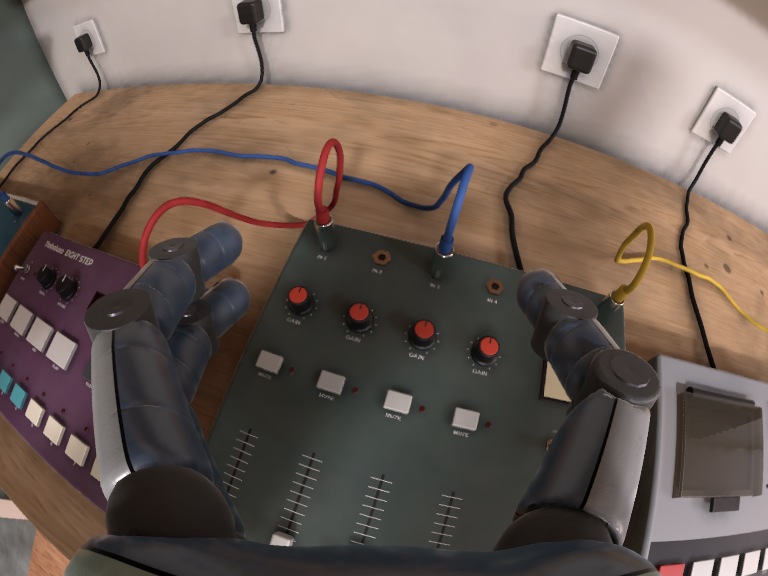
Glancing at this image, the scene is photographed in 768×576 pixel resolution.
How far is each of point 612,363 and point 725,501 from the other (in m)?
0.265

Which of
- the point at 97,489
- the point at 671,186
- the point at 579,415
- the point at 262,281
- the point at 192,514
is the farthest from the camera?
the point at 671,186

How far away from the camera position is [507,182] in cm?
38.9

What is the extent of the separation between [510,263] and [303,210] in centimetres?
21.1

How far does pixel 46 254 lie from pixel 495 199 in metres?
0.508

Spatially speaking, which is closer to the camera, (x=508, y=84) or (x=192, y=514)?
(x=192, y=514)

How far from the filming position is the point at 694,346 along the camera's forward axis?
0.288 meters

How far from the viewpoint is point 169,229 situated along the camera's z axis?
13.67 inches

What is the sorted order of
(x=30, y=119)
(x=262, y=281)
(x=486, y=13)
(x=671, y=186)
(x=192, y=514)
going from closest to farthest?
(x=192, y=514)
(x=262, y=281)
(x=486, y=13)
(x=671, y=186)
(x=30, y=119)

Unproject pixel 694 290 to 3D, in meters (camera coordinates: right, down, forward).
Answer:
(0.368, 0.003, 0.323)

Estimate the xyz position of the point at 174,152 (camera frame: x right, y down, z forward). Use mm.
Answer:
(-272, -176, 397)

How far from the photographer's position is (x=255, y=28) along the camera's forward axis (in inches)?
16.01

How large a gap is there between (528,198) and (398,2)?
0.296m

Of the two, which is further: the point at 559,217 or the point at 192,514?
the point at 559,217

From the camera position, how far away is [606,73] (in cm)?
35.0

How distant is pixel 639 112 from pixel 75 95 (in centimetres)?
112.8

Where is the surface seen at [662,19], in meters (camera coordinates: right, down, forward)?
(0.328, -0.316, 0.255)

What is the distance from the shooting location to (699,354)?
0.928 ft

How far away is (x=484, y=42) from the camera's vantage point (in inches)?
14.90

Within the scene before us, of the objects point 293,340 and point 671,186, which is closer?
point 293,340

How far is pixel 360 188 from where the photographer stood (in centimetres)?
37.6

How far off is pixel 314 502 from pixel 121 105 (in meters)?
0.726

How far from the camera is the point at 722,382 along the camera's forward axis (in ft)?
0.712
